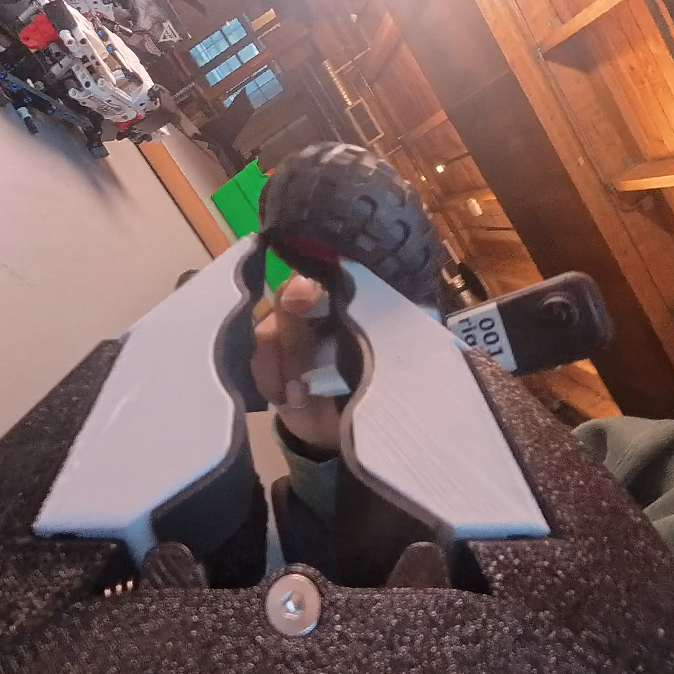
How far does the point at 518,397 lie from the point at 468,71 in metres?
4.733

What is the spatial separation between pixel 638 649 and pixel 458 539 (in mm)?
20

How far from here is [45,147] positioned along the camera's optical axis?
34.9cm

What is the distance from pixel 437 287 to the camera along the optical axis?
148mm

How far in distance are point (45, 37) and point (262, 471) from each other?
0.357 m

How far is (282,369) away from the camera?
0.779 feet

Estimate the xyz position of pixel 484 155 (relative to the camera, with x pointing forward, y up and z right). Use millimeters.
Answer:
(4316, 1627, 1301)

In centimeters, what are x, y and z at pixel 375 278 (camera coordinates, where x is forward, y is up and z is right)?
(11.6, 1.5, 0.9)

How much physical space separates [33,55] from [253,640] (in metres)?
0.417

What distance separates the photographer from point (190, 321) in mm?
97

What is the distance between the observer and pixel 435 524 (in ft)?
0.222

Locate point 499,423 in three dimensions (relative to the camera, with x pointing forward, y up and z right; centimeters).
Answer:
(8.2, -1.3, 2.6)

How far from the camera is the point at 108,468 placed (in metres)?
0.071

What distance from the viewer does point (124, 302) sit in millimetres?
326

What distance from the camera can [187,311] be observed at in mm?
99

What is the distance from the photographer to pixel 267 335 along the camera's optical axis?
24.1 cm
